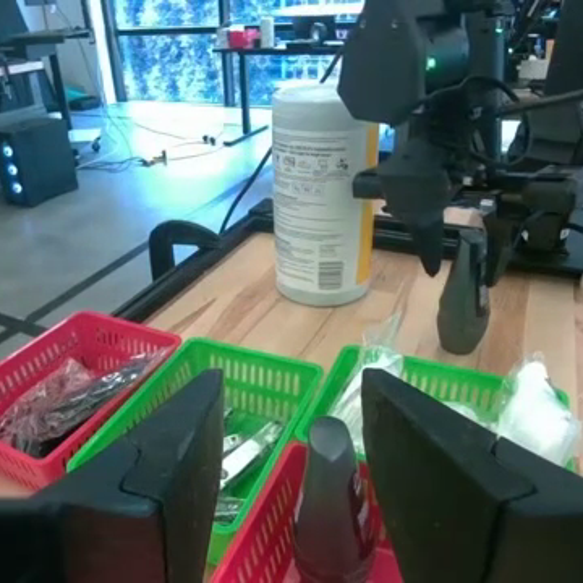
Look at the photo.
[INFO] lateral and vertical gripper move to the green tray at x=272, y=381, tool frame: right: 0.4 centimeters, then down: 14.1 centimeters
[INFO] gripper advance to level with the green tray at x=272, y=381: 25.6 centimeters
